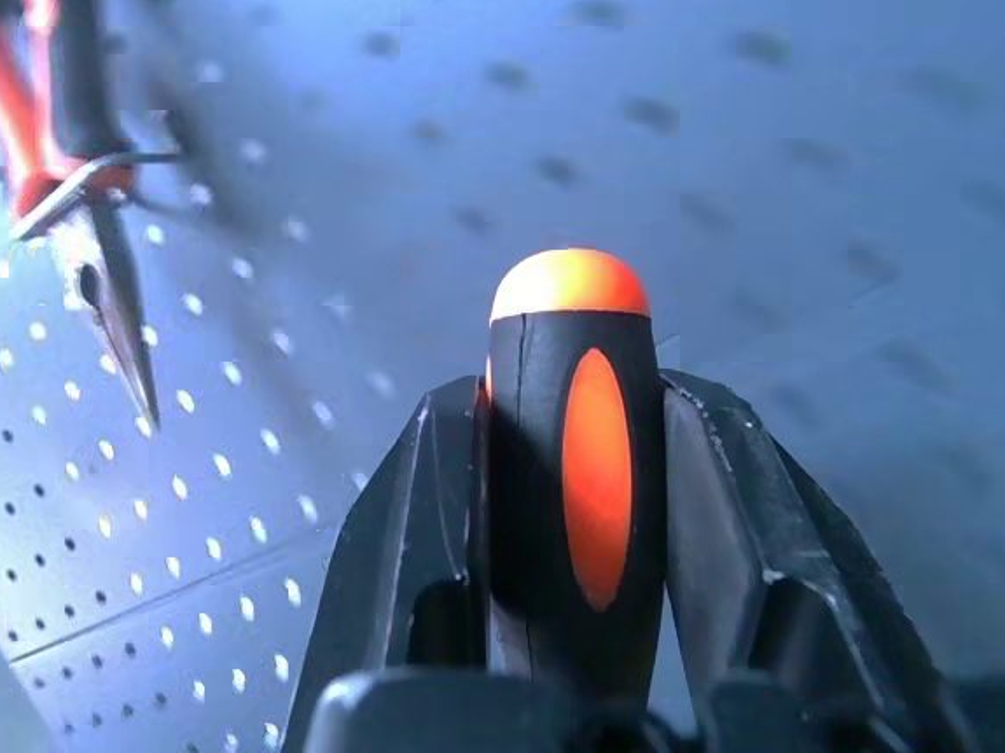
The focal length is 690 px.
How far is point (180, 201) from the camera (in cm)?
19.2
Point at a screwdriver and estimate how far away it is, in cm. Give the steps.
Position in the image: (570, 437)
Endpoints: (571, 250), (583, 691)
Apparent span = √((583 − 571)² + (691 − 250)²) = 441 px
Physical span ≈ 5.4 cm
Distance from the camera = focal length × physical span / apparent span = 690 × 5.4 / 441 = 8.4 cm
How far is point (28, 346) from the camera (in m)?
0.235
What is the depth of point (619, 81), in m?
0.139
